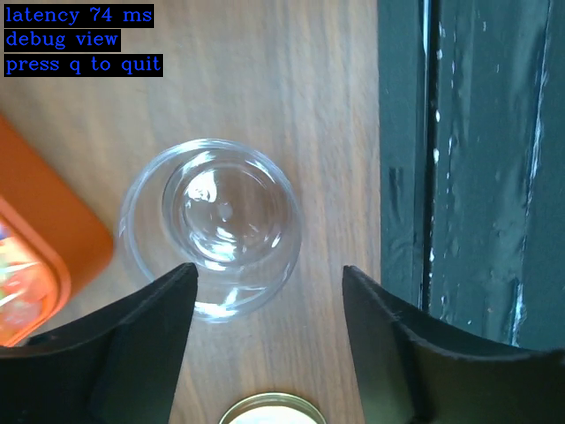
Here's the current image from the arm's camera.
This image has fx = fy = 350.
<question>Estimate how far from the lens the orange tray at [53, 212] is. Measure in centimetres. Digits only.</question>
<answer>18.0</answer>
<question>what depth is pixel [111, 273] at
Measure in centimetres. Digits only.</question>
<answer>22.2</answer>
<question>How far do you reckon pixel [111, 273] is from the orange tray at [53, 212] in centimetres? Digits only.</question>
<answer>5.8</answer>
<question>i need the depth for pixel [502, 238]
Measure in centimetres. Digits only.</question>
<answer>22.7</answer>
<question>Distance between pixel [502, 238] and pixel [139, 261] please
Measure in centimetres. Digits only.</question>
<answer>24.0</answer>
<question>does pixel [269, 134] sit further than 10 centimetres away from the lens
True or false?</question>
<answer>True.</answer>
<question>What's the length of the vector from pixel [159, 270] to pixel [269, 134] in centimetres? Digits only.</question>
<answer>11.3</answer>
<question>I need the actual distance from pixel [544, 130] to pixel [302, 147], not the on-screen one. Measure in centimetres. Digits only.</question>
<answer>14.9</answer>
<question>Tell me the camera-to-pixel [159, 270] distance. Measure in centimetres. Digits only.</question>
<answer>22.3</answer>
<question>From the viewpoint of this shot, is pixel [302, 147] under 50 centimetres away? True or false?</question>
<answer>True.</answer>
